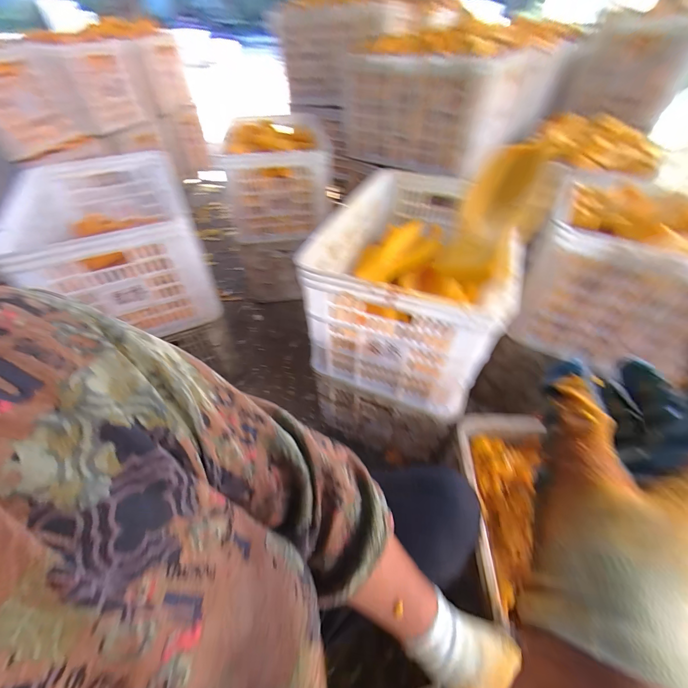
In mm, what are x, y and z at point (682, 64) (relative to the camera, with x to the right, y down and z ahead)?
(985, -813, 887)

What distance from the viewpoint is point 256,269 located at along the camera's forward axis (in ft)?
4.15

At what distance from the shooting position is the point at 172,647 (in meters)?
0.14

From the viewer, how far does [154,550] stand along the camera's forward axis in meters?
0.15

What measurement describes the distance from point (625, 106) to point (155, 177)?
60.25 inches

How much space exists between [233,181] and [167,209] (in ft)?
0.74

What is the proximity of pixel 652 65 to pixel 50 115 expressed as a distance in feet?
6.53

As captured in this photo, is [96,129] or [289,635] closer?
[289,635]

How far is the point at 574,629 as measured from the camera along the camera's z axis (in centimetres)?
12.0

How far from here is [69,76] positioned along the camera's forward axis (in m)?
1.10

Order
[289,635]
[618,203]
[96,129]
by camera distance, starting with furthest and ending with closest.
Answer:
[96,129] > [618,203] > [289,635]

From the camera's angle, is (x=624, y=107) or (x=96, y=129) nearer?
(x=624, y=107)

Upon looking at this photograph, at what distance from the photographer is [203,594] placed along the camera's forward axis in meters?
0.16

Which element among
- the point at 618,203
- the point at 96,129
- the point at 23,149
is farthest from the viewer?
the point at 96,129

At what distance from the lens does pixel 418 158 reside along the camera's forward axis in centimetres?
98.0

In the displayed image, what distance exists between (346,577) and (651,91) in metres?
1.54

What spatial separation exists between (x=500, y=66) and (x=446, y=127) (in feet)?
0.57

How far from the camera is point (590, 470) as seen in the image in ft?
0.44

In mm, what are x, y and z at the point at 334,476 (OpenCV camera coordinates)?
(-10, 132, 303)

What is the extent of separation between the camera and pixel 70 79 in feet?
3.64

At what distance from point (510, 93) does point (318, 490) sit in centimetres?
103.3

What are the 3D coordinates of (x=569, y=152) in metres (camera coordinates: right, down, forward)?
(0.631, -0.536, 0.854)

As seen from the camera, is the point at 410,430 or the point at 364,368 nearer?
the point at 364,368
